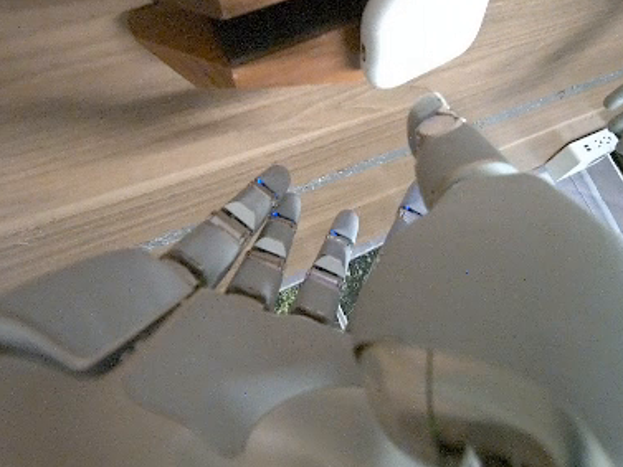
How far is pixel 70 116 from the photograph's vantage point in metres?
0.20

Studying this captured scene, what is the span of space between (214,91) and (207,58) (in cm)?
6.2

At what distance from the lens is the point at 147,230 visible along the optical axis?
0.32 m

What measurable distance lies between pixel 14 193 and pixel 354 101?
0.756 feet

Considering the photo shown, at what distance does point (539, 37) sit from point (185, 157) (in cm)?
33.7

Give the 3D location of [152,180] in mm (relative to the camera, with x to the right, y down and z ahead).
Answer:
(-111, -34, 266)

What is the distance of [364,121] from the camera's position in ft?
1.07

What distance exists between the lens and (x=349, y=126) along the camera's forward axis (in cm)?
32.2

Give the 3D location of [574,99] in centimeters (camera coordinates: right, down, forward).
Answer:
(40.8, -19.2, 54.5)

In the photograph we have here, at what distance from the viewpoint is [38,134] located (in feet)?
0.65

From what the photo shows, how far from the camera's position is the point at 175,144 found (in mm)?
246

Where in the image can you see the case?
(427, 14)

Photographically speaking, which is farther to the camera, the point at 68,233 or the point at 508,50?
the point at 508,50

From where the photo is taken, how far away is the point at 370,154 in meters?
0.38

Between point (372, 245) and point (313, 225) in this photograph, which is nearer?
point (313, 225)

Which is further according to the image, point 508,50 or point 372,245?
point 372,245

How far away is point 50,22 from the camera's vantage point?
156 millimetres

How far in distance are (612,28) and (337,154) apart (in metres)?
0.35
